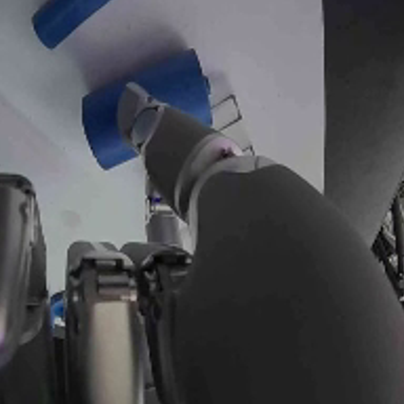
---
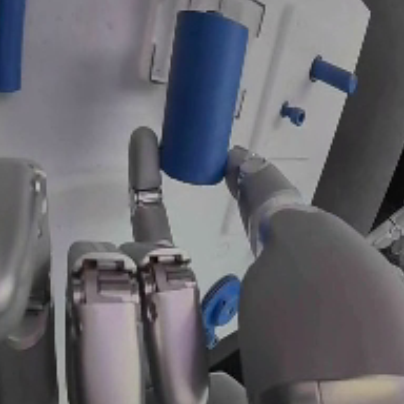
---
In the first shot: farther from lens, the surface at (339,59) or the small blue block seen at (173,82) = the surface at (339,59)
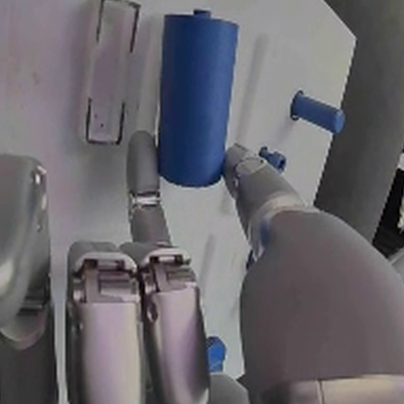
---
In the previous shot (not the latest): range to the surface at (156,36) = 14.8 cm
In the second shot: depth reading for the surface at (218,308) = 30.2 cm
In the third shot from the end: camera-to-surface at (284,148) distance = 22.0 cm
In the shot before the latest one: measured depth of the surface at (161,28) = 14.7 cm
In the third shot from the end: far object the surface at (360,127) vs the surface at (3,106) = the surface at (360,127)
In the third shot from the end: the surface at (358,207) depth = 38.4 cm
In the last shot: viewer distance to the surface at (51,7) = 10.5 cm
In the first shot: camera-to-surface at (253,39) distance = 14.4 cm
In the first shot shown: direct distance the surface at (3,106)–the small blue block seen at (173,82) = 9.1 cm
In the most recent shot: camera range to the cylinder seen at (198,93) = 11.2 cm
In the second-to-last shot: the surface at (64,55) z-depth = 13.2 cm
